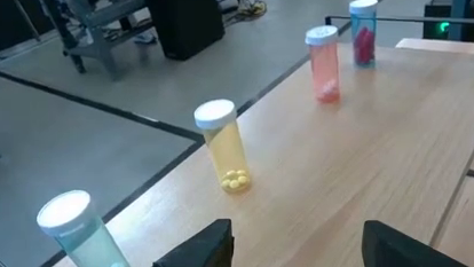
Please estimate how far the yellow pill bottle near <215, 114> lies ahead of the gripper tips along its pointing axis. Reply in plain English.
I'd say 13.3 cm.
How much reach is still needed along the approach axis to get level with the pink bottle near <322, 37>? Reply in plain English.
Something like 23.0 cm.
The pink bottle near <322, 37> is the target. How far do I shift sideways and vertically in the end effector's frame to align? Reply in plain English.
To line the gripper up with the pink bottle near <322, 37> in its own frame, it should move 3.2 cm to the right and 5.7 cm up.
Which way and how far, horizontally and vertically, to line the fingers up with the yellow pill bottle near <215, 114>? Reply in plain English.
You'd go 4.4 cm to the left and 1.2 cm up.
